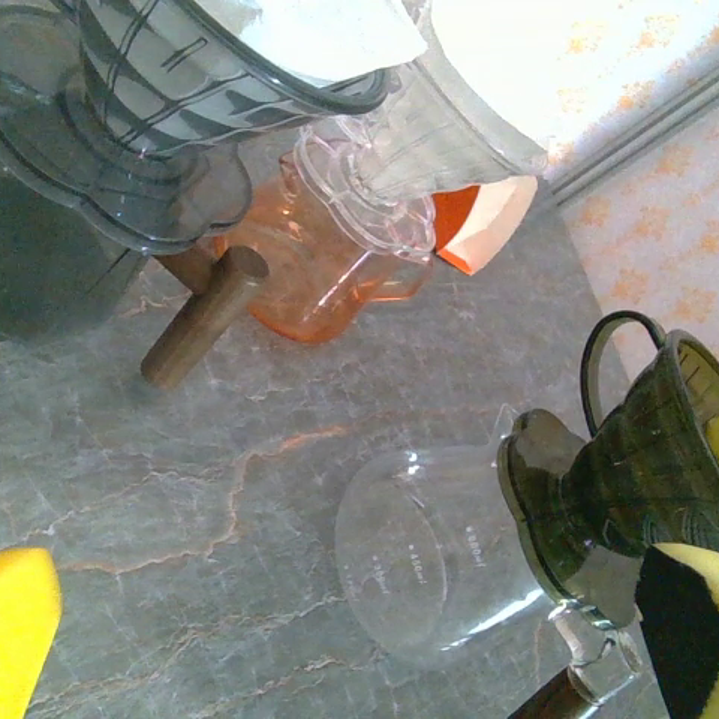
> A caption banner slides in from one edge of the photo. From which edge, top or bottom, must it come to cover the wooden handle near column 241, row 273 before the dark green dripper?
top
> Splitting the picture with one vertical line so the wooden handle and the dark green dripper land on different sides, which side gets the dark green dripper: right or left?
right
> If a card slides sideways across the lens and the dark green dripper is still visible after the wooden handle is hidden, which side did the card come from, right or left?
left
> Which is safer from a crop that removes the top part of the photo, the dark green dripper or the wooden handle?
the dark green dripper
